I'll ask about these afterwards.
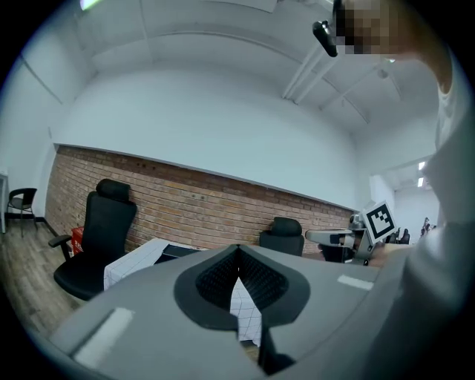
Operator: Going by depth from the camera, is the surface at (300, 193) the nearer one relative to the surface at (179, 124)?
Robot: No.
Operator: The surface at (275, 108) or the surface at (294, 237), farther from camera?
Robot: surface at (275, 108)
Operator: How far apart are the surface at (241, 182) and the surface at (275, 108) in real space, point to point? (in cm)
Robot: 106.0
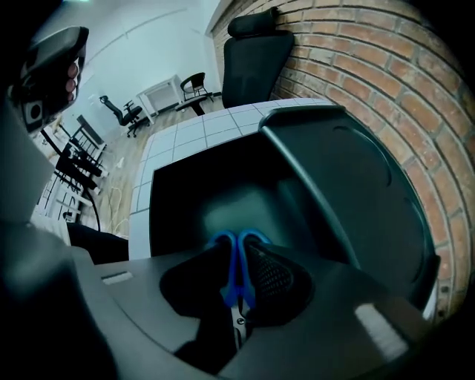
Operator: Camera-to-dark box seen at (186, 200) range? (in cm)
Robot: 15.1
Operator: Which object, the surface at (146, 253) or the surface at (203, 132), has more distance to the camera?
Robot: surface at (203, 132)
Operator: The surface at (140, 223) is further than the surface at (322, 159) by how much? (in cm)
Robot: 5.6
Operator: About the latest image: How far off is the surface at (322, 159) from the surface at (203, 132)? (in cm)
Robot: 21.3
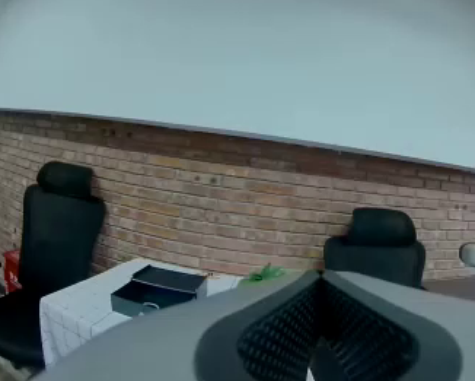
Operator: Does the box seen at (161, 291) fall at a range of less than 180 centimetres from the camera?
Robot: Yes.
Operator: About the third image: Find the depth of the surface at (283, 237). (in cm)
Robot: 104.2
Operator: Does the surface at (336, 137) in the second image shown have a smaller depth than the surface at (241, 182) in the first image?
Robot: Yes.
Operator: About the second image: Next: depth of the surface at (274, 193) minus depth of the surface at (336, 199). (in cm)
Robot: 8.1
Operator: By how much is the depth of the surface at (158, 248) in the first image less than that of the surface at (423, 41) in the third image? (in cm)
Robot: 12.8
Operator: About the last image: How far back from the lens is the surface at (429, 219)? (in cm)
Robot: 88.7
